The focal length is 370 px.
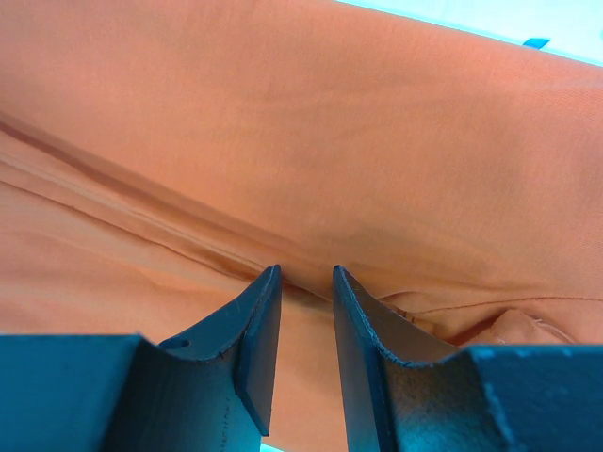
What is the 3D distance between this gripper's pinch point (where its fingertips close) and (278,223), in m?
0.024

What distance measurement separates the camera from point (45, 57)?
15.3 centimetres

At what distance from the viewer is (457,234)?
5.29 inches

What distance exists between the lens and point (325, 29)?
0.435 ft

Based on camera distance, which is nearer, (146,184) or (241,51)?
(241,51)

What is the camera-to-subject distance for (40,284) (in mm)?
192

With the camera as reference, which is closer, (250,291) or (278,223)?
(250,291)

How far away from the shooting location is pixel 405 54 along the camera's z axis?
0.130 m

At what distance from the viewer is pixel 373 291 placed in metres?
0.150

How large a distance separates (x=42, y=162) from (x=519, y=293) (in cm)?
21.1

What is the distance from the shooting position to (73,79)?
0.501 feet

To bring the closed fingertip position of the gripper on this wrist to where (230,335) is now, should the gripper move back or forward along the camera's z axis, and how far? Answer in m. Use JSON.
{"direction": "back", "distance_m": 0.070}

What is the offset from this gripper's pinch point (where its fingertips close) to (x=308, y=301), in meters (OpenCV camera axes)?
(0.001, 0.013, 0.015)

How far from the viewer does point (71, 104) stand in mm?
157

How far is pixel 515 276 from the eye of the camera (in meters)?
0.135

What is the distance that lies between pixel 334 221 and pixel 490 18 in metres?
0.087

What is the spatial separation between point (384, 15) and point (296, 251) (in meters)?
0.093

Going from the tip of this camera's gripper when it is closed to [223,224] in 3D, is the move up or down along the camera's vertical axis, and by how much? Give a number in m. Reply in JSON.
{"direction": "up", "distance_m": 0.021}

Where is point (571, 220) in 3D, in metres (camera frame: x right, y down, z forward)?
(0.088, -0.004, 0.123)

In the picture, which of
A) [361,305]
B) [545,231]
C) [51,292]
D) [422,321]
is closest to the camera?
[361,305]

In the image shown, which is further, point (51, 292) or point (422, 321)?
point (51, 292)

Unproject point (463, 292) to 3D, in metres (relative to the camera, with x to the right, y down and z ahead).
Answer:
(0.060, 0.023, 0.143)

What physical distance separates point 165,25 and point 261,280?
4.13 inches

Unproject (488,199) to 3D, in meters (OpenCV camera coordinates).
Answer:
(0.062, -0.011, 0.128)

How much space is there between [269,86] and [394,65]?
0.046m

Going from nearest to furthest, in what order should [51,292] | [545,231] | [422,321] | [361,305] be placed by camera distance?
[361,305] < [545,231] < [422,321] < [51,292]

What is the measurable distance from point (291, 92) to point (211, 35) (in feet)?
0.123
